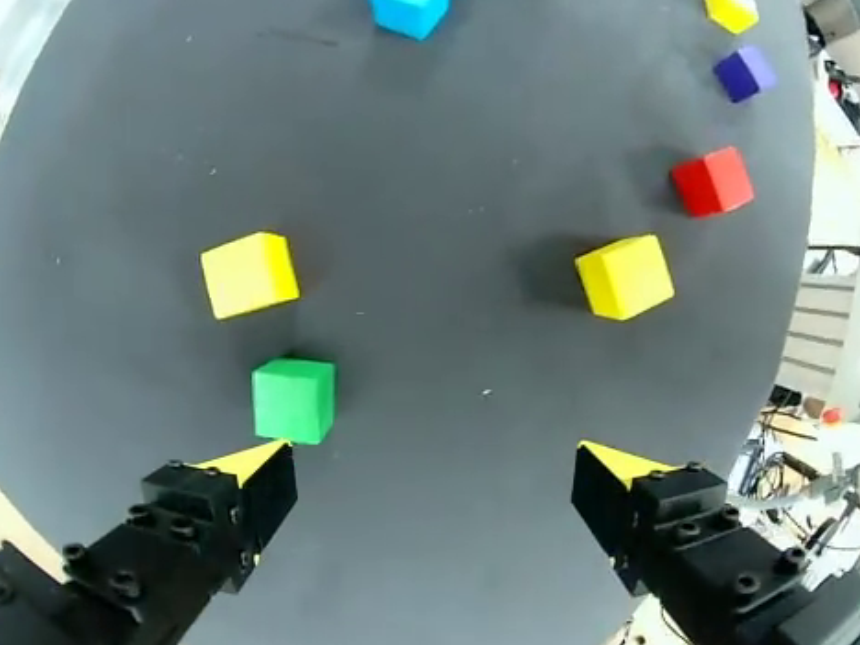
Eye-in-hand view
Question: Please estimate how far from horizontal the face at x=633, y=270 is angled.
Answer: 2 deg.

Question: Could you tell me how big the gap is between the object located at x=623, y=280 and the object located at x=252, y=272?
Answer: 5 in.

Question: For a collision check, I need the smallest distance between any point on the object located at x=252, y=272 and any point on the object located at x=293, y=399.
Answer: 1 in.

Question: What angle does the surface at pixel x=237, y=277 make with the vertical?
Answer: 89 deg.

